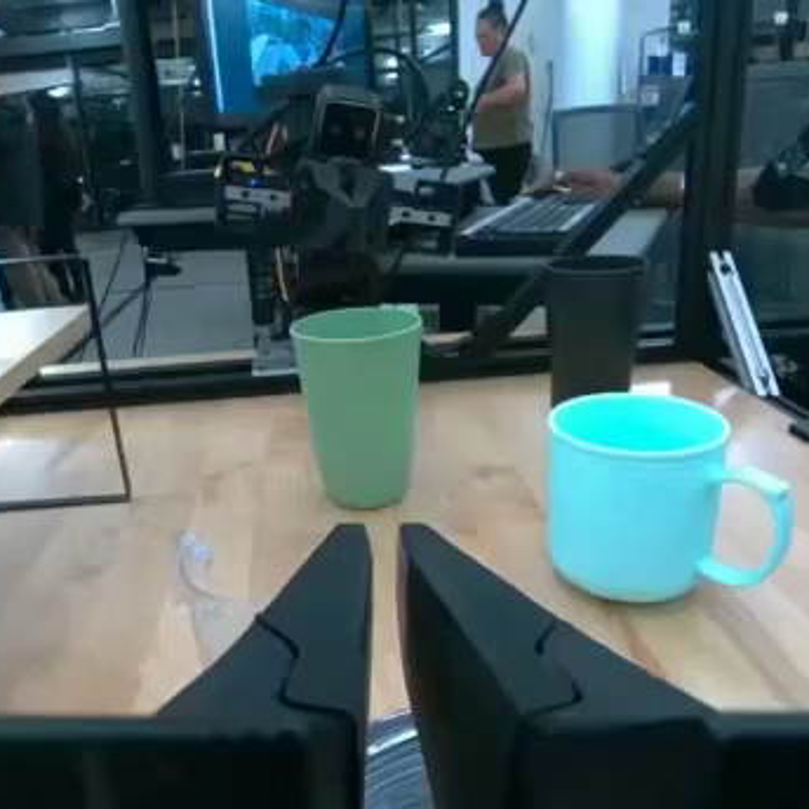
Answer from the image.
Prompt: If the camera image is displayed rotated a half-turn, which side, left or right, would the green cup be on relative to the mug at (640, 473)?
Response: Right

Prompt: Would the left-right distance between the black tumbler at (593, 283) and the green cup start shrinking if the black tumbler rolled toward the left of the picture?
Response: Yes

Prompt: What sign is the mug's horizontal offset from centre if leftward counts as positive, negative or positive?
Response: Negative

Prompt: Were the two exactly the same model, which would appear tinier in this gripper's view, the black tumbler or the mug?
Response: The black tumbler

